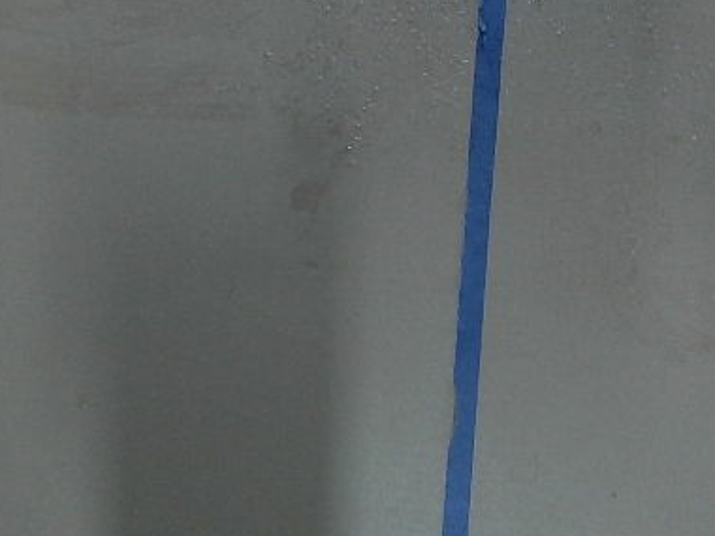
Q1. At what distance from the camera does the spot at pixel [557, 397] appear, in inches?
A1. 13

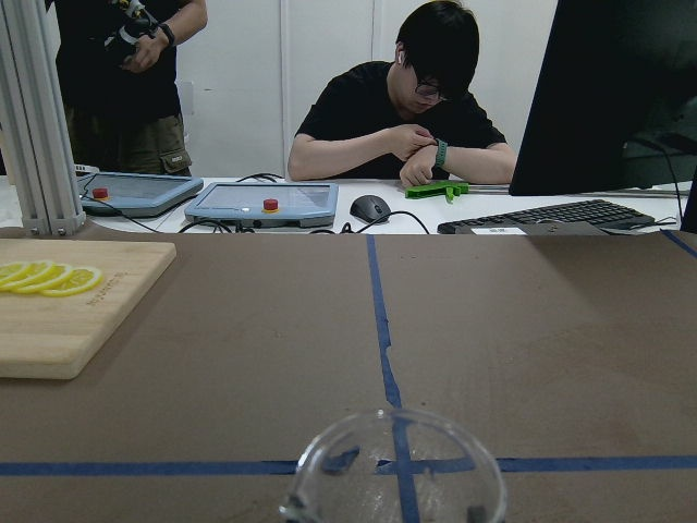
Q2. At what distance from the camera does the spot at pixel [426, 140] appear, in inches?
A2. 49

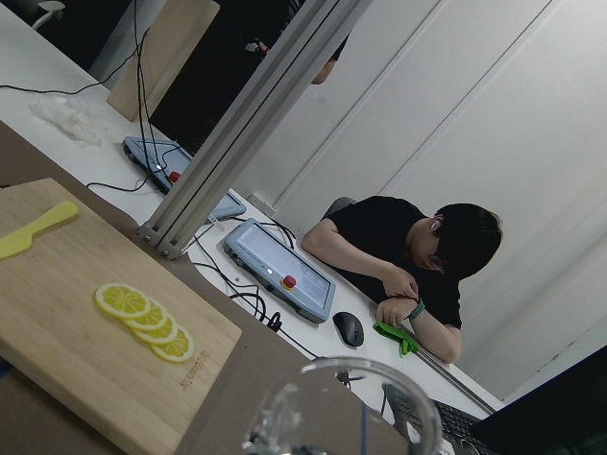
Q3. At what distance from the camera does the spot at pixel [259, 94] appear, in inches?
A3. 22

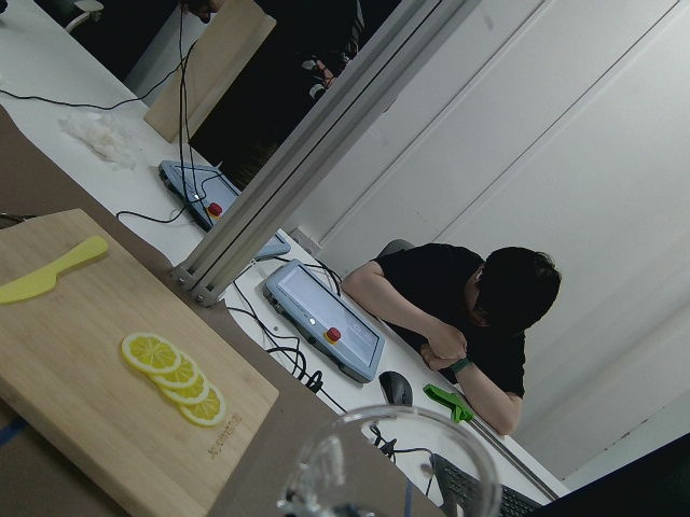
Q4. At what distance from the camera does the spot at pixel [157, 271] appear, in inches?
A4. 25

